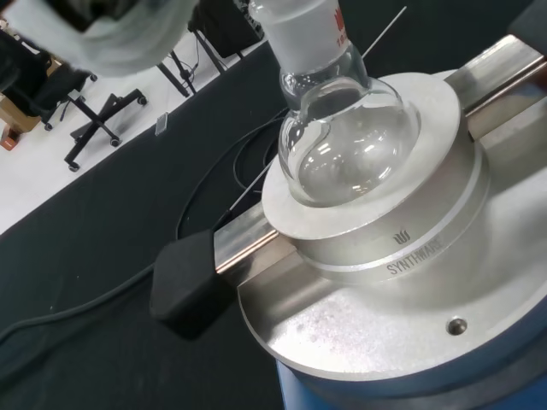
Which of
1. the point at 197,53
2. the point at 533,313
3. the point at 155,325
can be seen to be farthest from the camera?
the point at 197,53

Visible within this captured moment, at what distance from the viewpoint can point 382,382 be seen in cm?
15.4

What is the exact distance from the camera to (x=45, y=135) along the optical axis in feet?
14.71

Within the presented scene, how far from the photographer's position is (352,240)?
16.3cm

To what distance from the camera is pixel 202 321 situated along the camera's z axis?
20.3cm

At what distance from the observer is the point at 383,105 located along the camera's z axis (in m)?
0.17

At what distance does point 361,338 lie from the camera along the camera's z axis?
16.5 cm

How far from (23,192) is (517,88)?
160.11 inches

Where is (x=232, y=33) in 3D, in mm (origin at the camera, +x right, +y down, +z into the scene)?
(-213, -854, 2596)

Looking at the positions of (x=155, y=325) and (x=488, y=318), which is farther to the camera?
(x=155, y=325)

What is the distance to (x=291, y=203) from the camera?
0.19m

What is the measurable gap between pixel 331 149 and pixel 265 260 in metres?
0.05

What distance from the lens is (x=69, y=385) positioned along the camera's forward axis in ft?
1.34

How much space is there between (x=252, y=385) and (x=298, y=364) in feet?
0.47

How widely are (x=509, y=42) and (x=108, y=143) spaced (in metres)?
3.64

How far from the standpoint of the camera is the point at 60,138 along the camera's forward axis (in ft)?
13.70

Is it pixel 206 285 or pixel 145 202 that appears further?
pixel 145 202

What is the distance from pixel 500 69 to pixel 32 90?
3410 millimetres

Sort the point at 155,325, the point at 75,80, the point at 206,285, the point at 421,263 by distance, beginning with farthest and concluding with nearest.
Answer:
1. the point at 75,80
2. the point at 155,325
3. the point at 206,285
4. the point at 421,263

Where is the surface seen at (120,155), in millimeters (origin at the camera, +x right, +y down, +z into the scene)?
(-206, -68, 696)

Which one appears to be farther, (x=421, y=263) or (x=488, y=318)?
(x=421, y=263)

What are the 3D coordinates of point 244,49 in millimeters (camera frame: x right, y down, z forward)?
(-162, -791, 2652)

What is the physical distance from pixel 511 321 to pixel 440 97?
7.4 cm
